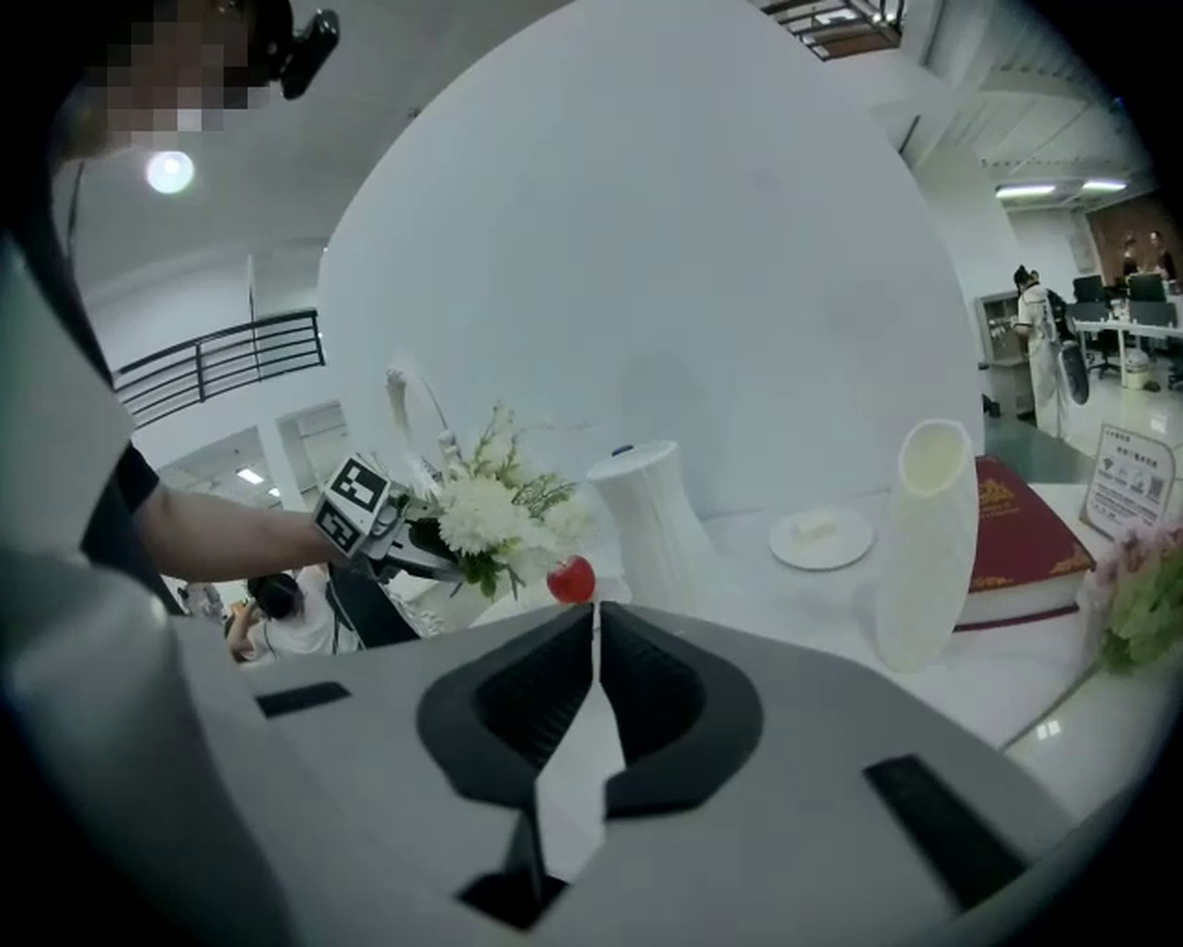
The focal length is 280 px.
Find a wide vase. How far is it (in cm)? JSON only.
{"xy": [651, 520], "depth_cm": 20.8}
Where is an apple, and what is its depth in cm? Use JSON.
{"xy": [570, 579], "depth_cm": 42.8}
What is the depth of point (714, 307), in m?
0.43
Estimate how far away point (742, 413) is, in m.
0.47
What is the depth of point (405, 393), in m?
1.19
